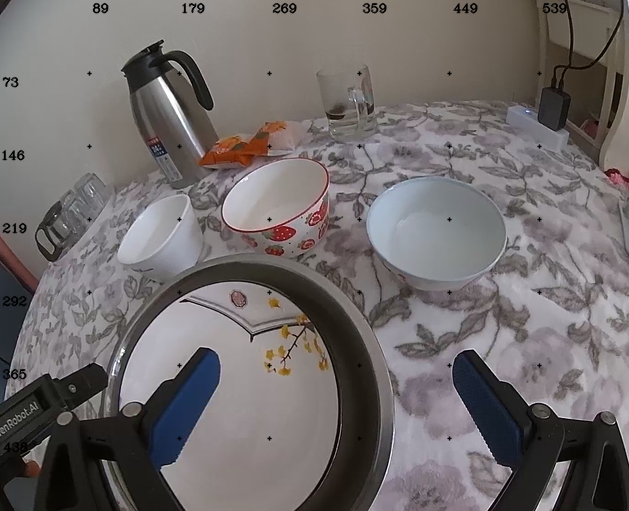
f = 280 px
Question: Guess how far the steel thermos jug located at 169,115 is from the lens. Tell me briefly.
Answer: Roughly 38.3 centimeters from the viewpoint.

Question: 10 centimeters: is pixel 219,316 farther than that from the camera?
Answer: yes

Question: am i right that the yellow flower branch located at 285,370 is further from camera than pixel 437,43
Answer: no

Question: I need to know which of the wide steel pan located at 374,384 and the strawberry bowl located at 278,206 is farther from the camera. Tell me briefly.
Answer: That would be the strawberry bowl.

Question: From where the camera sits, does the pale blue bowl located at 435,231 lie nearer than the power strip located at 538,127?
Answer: yes

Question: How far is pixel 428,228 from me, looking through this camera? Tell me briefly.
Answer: About 23.7 centimeters.

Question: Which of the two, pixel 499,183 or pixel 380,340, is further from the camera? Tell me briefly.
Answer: Pixel 499,183 is the farther one.

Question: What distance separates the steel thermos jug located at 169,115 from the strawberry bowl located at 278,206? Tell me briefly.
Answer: Close to 27.3 centimeters.

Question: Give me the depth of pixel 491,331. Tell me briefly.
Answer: It's about 18.3 centimeters away.

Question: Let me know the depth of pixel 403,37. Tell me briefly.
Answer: Its depth is about 39.4 centimeters.

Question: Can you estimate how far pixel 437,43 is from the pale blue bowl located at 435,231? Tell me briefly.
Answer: They're about 44.6 centimeters apart.

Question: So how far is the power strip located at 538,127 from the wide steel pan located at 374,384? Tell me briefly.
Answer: It comes to 46.4 centimeters.

